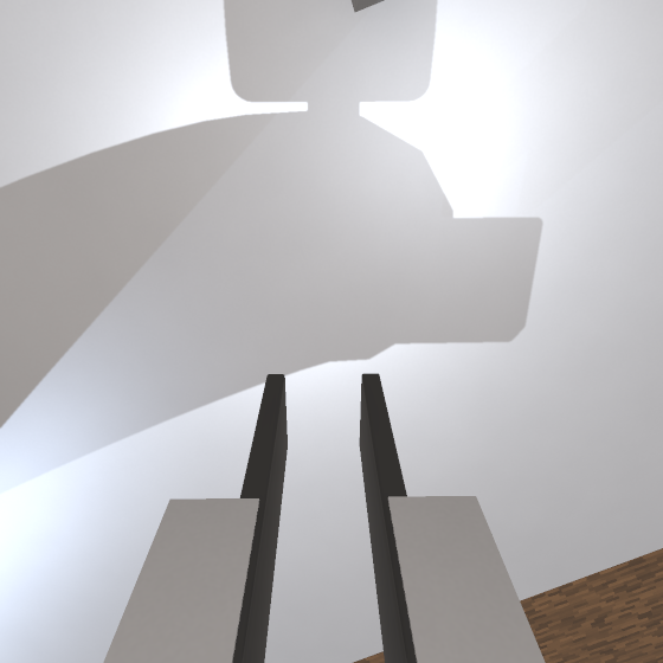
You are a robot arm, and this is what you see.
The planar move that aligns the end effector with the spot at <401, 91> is 2 cm right and 8 cm up.
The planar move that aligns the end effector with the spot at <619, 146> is 9 cm right and 6 cm up.
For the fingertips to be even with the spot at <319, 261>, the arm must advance 5 cm.
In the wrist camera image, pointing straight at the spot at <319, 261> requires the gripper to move up.
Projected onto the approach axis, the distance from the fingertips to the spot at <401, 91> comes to 5 cm.
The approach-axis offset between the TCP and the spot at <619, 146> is 5 cm.
